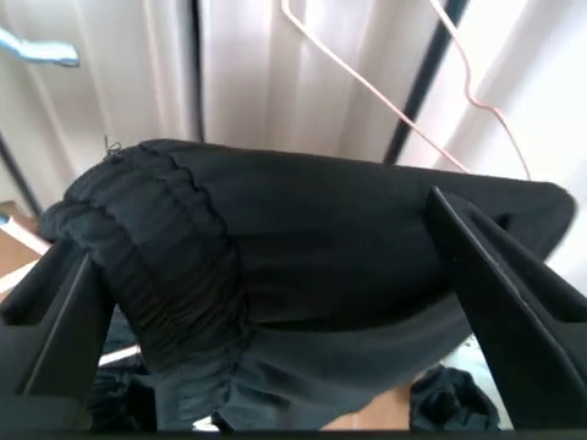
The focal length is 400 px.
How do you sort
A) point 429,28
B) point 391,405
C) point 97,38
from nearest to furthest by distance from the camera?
point 429,28, point 97,38, point 391,405

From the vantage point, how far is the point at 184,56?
70.4 cm

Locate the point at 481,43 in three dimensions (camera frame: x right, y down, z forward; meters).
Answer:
(0.276, -0.262, 0.608)

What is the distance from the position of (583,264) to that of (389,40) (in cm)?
63.8

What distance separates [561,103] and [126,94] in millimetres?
778

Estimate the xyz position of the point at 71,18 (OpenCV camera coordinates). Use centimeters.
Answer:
(-41.3, -37.7, 68.7)

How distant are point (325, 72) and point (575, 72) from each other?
0.35m

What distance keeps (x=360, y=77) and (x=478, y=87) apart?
0.19 metres

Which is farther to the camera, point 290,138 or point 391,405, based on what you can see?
point 391,405

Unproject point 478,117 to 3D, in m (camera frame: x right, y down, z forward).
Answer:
(0.318, -0.177, 0.712)

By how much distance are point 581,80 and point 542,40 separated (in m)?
0.08

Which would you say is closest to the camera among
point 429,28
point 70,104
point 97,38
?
point 429,28

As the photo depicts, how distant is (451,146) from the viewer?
0.78m

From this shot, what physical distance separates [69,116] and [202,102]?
15.40 inches

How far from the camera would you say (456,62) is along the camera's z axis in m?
0.64

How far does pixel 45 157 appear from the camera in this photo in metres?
1.07

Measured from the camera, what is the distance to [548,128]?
646 mm

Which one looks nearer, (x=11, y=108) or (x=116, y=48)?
(x=116, y=48)

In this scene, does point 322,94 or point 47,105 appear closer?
point 322,94

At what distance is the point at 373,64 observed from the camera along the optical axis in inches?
25.58

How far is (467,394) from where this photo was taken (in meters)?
0.94

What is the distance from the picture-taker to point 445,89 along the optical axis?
0.68m

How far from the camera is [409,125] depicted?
0.50 m
